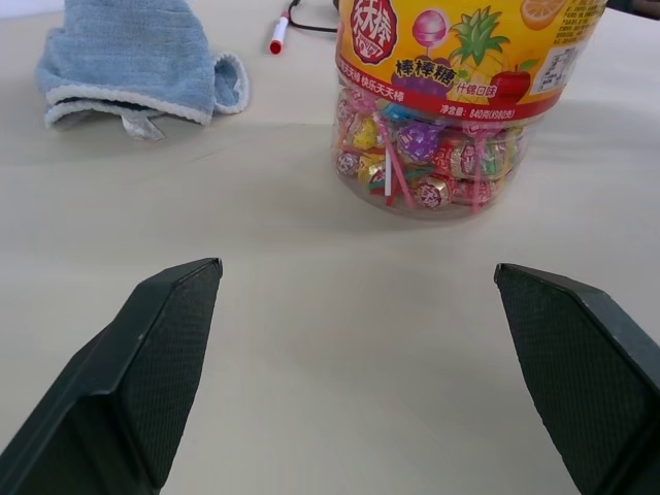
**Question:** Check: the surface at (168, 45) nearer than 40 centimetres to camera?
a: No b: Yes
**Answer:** b

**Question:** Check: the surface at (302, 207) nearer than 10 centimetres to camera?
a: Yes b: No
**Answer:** b

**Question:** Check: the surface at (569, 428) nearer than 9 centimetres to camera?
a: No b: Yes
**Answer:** b

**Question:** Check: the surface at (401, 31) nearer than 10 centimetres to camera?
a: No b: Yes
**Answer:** a

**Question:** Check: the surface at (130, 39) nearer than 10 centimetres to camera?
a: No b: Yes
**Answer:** a

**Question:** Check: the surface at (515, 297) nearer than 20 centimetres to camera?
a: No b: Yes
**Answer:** b

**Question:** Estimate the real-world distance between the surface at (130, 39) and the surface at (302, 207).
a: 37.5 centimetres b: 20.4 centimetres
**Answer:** b

